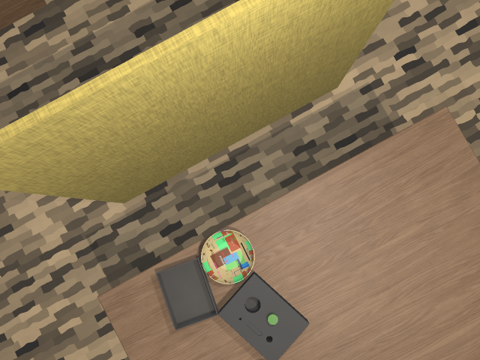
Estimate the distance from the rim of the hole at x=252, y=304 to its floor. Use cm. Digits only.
3.0
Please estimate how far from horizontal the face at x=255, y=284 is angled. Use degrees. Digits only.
0
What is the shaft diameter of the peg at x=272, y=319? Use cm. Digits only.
2.3
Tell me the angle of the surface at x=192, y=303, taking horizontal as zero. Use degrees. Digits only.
0
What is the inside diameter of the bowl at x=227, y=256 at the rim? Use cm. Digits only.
12.1
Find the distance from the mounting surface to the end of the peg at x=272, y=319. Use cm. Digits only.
1.4
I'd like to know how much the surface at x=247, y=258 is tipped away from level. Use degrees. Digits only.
41
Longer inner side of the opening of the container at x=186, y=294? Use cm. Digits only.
13.4
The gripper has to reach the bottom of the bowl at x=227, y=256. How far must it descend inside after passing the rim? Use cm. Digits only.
3.2
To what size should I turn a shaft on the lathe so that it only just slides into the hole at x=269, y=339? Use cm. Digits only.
1.5
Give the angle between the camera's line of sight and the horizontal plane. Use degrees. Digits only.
85
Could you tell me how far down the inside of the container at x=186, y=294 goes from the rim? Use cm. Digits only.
3.3
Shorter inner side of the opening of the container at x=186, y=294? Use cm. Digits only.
10.1
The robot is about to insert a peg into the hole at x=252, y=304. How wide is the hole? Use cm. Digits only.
3.6
